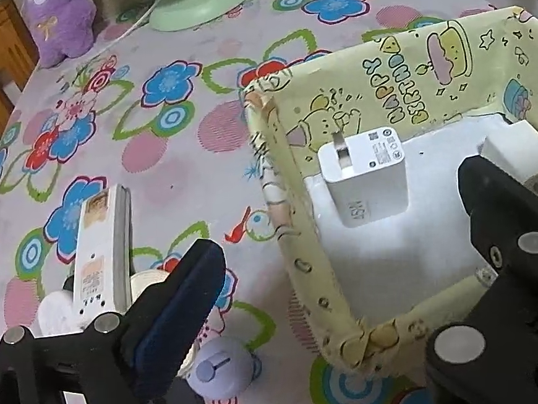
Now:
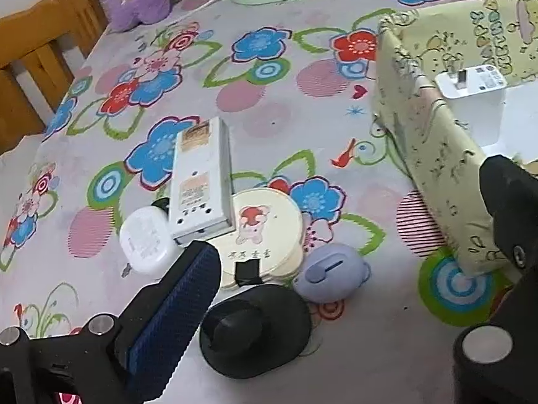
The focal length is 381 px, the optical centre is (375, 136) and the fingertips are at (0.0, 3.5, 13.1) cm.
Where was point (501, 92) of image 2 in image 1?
[399, 165]
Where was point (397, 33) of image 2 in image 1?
[265, 103]
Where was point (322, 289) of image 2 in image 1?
[212, 388]
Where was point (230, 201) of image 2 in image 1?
[126, 286]
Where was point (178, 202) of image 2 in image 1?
[80, 289]
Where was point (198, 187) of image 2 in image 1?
[95, 274]
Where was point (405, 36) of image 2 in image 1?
[279, 102]
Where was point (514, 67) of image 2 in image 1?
[430, 112]
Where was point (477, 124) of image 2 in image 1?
[375, 199]
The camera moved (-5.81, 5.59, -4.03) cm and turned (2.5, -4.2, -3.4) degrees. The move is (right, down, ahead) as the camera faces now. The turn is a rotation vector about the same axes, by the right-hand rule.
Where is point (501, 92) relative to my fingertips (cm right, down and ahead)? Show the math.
Same point in image 1: (399, 165)
Lens distortion: small
Without the rotation = (399, 165) rotated by (-2.5, 4.2, 3.4) degrees = (425, 184)
Disparity in y = 184 - 92 = 92 px
Pixels from centre = 184 - 136 = 48 px
Depth = (focal length × move down - pixels from centre × move ahead) / disparity = (381 × 5.59 - 48 × (-4.03)) / 92 = (2129.79 - (-193.44)) / 92 = 2323.23 / 92 = 25.3 cm
Right of the camera ≈ 8.8 cm
Down from the camera ≈ -3.0 cm
Offset = (right, down, depth) - fingertips = (8.8, -3.0, 25.3) - (0.0, 3.5, 13.1) = (8.8, -6.5, 12.2) cm
If I closed now, would that point be between the fingertips? no
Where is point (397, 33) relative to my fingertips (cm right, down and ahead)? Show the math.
Same point in image 1: (265, 103)
Lens distortion: small
Without the rotation = (265, 103) rotated by (-2.5, 4.2, 3.4) degrees = (297, 115)
Disparity in x = 297 - 397 = -100 px
Pixels from centre = 297 - 375 = -78 px
Depth = (focal length × move right - pixels from centre × move ahead) / disparity = (381 × (-5.81) - (-78) × (-4.03)) / (-100) = (-2213.61 - 314.34) / (-100) = -2527.95 / (-100) = 25.3 cm
Right of the camera ≈ 1.6 cm
Down from the camera ≈ -7.0 cm
Offset = (right, down, depth) - fingertips = (1.6, -7.0, 25.3) - (0.0, 3.5, 13.1) = (1.6, -10.5, 12.2) cm
If I closed now, would that point be between the fingertips? no
